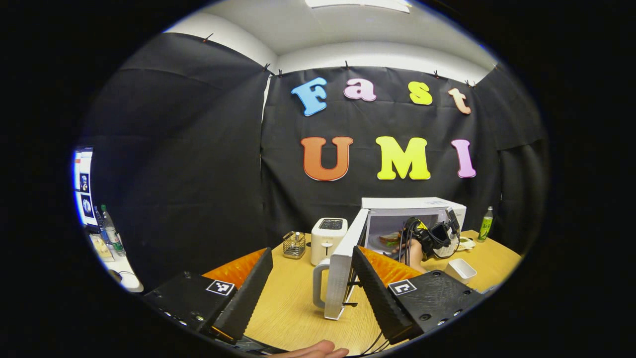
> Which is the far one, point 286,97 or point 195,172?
point 286,97
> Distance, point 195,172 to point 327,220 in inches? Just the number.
24.7
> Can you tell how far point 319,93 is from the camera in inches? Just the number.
37.0
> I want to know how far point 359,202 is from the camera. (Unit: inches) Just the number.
34.6
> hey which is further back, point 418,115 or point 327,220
point 418,115
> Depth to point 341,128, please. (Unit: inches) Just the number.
36.1
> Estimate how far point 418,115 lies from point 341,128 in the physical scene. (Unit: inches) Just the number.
21.3
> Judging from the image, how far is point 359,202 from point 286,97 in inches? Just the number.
37.0
